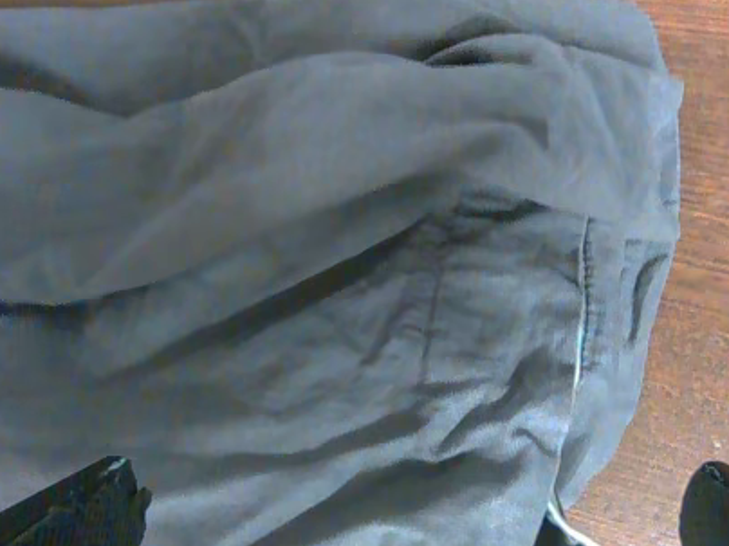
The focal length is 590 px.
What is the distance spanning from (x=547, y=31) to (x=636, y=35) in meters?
0.034

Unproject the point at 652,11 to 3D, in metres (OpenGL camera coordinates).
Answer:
(0.117, 0.107, -0.229)

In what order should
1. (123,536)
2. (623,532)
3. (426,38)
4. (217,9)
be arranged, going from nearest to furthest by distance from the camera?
(123,536) < (623,532) < (426,38) < (217,9)

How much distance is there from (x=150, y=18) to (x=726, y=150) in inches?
10.29

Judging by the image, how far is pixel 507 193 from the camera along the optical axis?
8.66 inches

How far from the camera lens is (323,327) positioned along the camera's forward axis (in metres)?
0.233

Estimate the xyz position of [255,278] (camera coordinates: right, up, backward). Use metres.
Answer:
(-0.044, -0.002, -0.243)

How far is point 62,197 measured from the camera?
0.273 metres

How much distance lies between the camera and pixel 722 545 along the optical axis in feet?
0.263

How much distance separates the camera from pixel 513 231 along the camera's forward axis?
0.220m

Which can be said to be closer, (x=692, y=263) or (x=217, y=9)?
(x=692, y=263)

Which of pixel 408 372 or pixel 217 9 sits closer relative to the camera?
pixel 408 372

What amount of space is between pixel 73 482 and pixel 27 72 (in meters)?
0.275

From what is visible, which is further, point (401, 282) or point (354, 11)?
point (354, 11)

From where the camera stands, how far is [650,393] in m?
0.211

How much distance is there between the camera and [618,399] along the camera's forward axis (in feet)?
0.674

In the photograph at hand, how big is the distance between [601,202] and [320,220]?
0.357 ft

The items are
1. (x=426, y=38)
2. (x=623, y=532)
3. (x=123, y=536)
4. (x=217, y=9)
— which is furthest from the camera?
(x=217, y=9)

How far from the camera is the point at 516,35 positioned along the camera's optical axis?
0.732 ft

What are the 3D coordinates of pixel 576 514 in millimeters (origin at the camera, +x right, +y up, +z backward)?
(80, -91, -213)

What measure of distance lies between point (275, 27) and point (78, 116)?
100 millimetres

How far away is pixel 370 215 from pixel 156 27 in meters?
0.146

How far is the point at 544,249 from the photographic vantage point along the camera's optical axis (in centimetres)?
21.5
